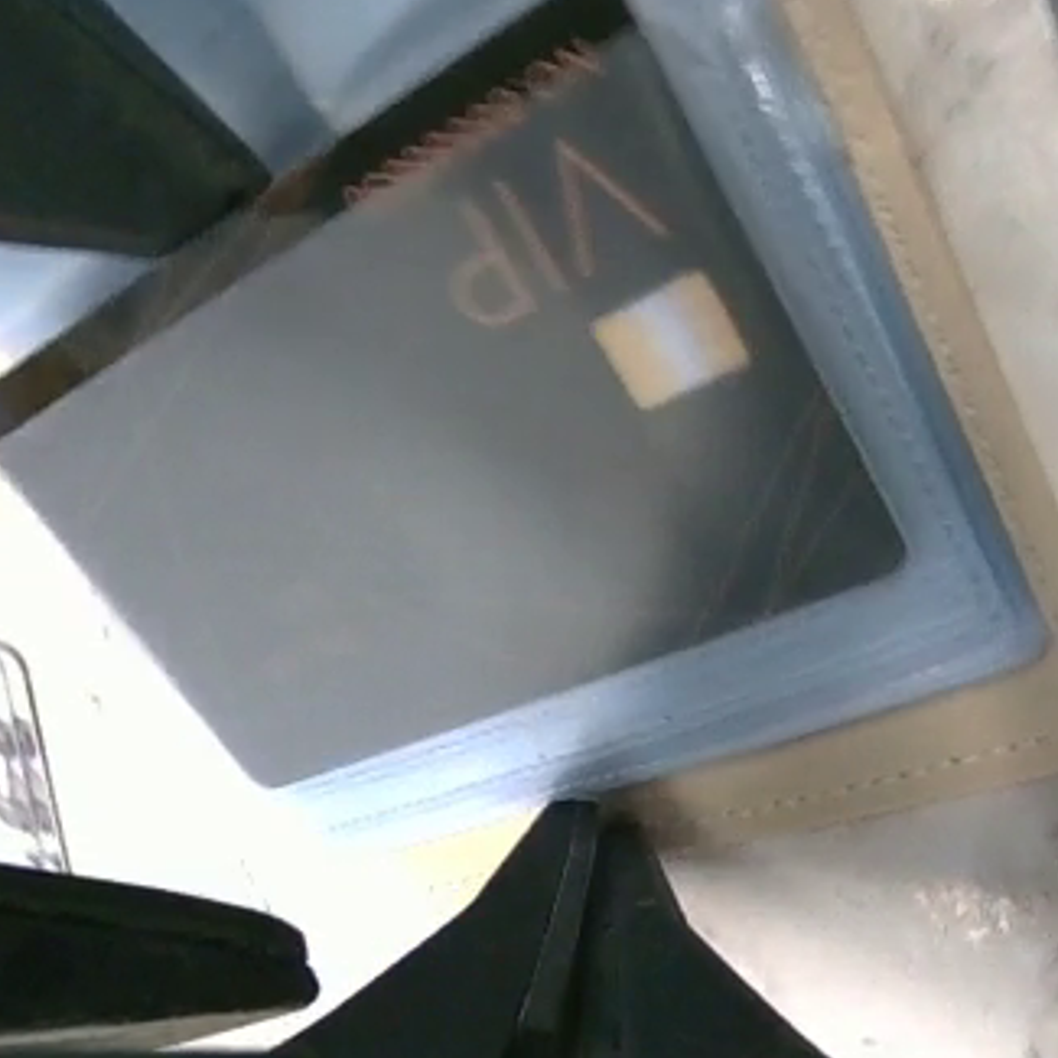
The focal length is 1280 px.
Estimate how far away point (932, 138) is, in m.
0.105
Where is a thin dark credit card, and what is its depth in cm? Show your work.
Position in the image: (463, 434)
Endpoints: (279, 182), (598, 678)
Span in pixels = √((598 − 279)² + (678 − 182)²) = 590 px
Physical span ≈ 5.6 cm
Depth = focal length × physical span ÷ span in pixels = 1280 × 5.6 ÷ 590 = 12.1 cm
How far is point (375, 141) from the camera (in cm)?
11.2
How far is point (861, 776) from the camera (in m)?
0.134
